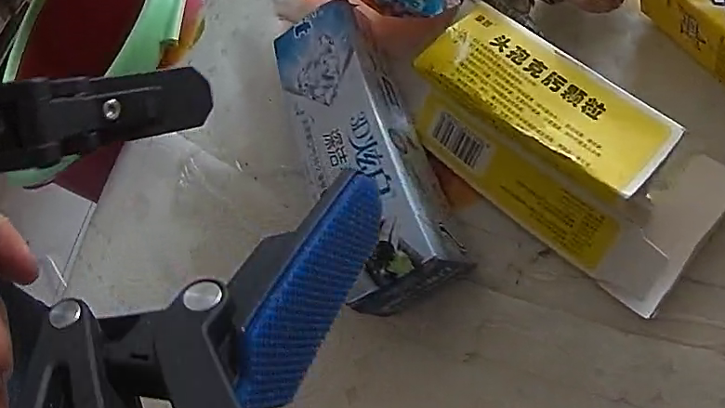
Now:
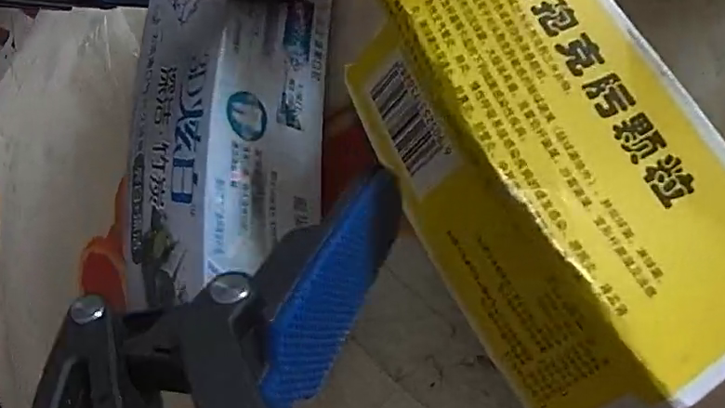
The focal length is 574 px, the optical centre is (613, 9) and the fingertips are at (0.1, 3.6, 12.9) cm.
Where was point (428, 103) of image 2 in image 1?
[468, 125]
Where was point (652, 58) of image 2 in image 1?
[569, 59]
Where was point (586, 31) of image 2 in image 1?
[534, 57]
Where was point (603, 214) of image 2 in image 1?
[567, 130]
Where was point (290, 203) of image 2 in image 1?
[432, 188]
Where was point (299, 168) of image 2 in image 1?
[427, 171]
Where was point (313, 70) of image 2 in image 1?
[407, 120]
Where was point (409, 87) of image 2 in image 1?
[454, 123]
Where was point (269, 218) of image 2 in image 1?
[427, 196]
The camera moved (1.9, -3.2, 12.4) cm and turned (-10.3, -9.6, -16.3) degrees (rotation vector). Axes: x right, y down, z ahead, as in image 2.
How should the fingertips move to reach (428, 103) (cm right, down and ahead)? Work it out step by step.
Match in image 1: (468, 125)
Lens distortion: small
Corrected for the turn = (468, 125) rotated by (10.3, 9.6, 16.3) degrees = (556, -10)
Disparity in x = 556 − 428 = 128 px
Pixels from centre = 556 − 613 = -57 px
Depth = (focal length × move right − pixels from centre × move ahead) / disparity = (574 × 1.9 − (-57) × 12.4) / 128 = (1090.6 − (-706.8)) / 128 = 1797.4 / 128 = 14.0 cm
Right of the camera ≈ -4.8 cm
Down from the camera ≈ 2.4 cm
Offset = (right, down, depth) − fingertips = (-4.8, 2.4, 14.0) − (0.1, 3.6, 12.9) = (-4.9, -1.2, 1.1) cm
If I closed now, would that point be between the fingertips? maybe
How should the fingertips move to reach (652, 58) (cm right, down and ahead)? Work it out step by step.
Match in image 1: (569, 59)
Lens distortion: small
Corrected for the turn = (569, 59) rotated by (10.3, 9.6, 16.3) degrees = (667, -44)
Disparity in y = -44 − 58 = -102 px
Pixels from centre = -44 − 9 = -53 px
Depth = (focal length × move down − pixels from centre × move ahead) / disparity = (574 × (-3.2) − (-53) × 12.4) / (-102) = (-1836.8 − (-657.2)) / (-102) = -1179.6 / (-102) = 11.6 cm
Right of the camera = (x − centre x) × depth / focal length = (652 − 613) × 11.6 / 574 = 0.8 cm
Down from the camera = (y − centre y) × depth / focal length = (58 − 9) × 11.6 / 574 = 1.0 cm
Offset = (right, down, depth) − fingertips = (0.8, 1.0, 11.6) − (0.1, 3.6, 12.9) = (0.7, -2.6, -1.3) cm
If I closed now, would that point be between the fingertips? no
